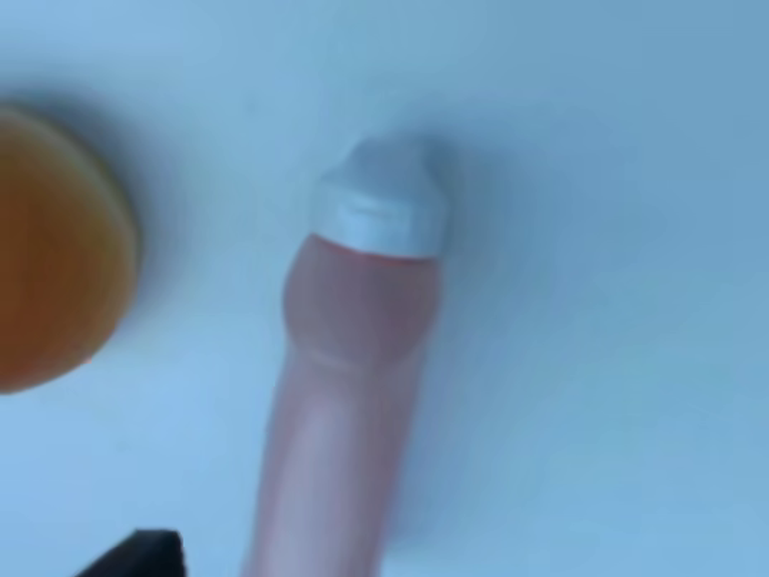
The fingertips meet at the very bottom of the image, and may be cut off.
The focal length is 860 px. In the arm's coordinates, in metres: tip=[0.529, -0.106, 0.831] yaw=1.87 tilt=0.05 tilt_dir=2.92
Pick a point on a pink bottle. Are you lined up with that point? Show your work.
Pink bottle: at (351, 456)
Spot straight below the gripper: (464, 341)
Offset right in the image ≈ -0.025 m
Offset up in the image ≈ -0.009 m
Image right, in the arm's axes = (cos(yaw), sin(yaw)) = (cos(1.87), sin(1.87)) = (-0.295, 0.956)
Image up, in the arm's axes = (-sin(yaw), cos(yaw)) = (-0.956, -0.295)
Move = offset right · image right + offset up · image up = -0.025 · (-0.295, 0.956) + (-0.009) · (-0.956, -0.295) = (0.016, -0.021) m
Target = tip + move = (0.529, -0.106) + (0.016, -0.021) = (0.545, -0.127) m
Length of the move = √(0.016² + (-0.021)²) = 0.026 m
Lined up (within 0.02 m)? 0.026 ≥ 0.02, so no
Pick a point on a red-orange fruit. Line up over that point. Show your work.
Red-orange fruit: at (50, 255)
Spot straight below the gripper: (464, 341)
Offset right in the image ≈ -0.080 m
Offset up in the image ≈ 0.030 m
Image right, in the arm's axes = (cos(yaw), sin(yaw)) = (cos(1.87), sin(1.87)) = (-0.295, 0.956)
Image up, in the arm's axes = (-sin(yaw), cos(yaw)) = (-0.956, -0.295)
Move = offset right · image right + offset up · image up = -0.080 · (-0.295, 0.956) + 0.030 · (-0.956, -0.295) = (-0.005, -0.085) m
Target = tip + move = (0.529, -0.106) + (-0.005, -0.085) = (0.524, -0.191) m
Length of the move = √((-0.005)² + (-0.085)²) = 0.085 m
Lined up already (within 0.02 m)? 0.085 ≥ 0.02, so no
